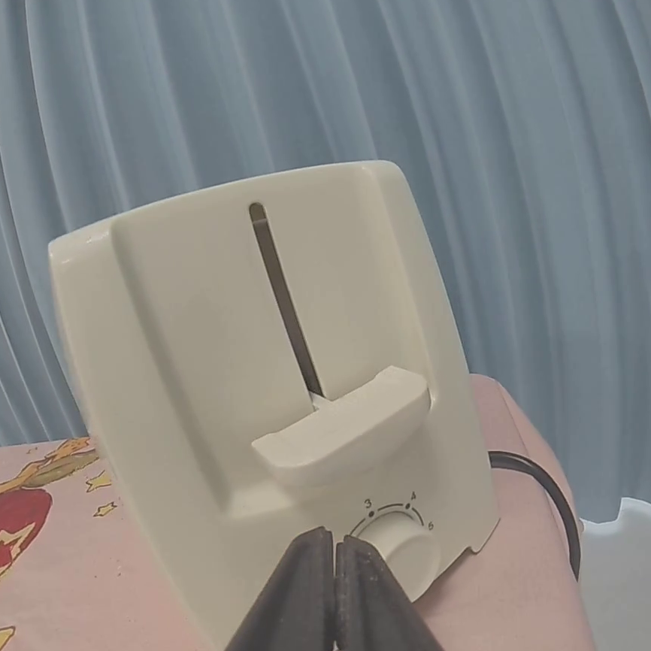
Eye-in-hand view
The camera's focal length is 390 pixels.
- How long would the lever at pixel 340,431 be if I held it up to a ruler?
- ~4.5 cm
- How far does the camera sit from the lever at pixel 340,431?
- ~9.5 cm
